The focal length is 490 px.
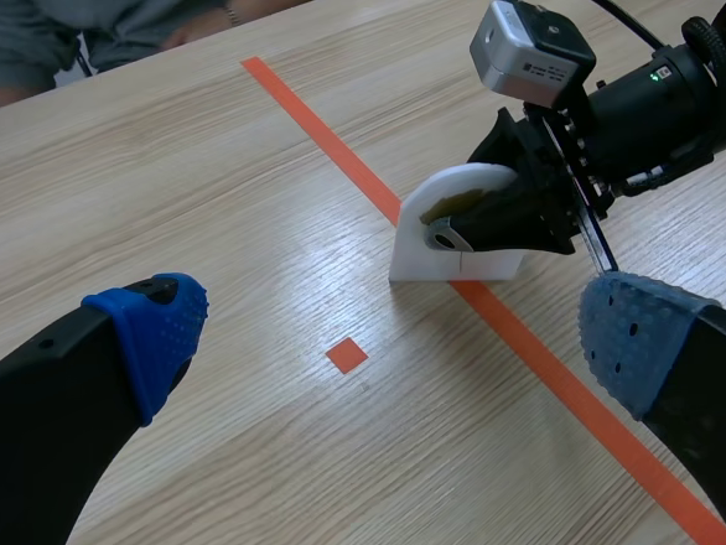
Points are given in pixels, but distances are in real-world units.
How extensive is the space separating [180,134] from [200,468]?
0.952 ft

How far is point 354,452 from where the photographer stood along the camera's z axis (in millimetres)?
282

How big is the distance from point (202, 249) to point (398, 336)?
6.24 inches

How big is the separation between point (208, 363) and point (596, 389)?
0.25m

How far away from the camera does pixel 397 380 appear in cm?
30.7

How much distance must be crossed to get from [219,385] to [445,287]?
0.543ft

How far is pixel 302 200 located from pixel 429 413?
0.631ft

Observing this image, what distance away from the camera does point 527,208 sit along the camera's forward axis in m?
0.26

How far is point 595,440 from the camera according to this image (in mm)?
290

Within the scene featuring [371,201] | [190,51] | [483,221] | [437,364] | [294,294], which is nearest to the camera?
[483,221]

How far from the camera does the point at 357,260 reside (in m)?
0.36

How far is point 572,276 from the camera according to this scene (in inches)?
14.01

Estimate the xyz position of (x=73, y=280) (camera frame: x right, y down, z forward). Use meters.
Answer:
(-0.207, 0.006, 0.342)

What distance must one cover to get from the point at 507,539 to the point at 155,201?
339mm

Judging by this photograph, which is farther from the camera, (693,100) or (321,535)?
(321,535)

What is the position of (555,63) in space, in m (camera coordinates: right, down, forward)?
(0.087, -0.094, 0.219)

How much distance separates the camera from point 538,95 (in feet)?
0.77

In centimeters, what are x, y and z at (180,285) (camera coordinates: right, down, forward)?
(-3.8, 0.3, 10.0)

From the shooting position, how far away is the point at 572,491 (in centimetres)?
27.4

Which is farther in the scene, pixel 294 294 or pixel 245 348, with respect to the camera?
pixel 294 294

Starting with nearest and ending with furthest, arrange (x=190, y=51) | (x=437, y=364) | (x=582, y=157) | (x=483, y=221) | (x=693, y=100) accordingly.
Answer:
1. (x=693, y=100)
2. (x=582, y=157)
3. (x=483, y=221)
4. (x=437, y=364)
5. (x=190, y=51)

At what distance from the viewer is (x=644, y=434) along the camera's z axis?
0.961ft

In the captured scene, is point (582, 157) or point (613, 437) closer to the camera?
point (582, 157)
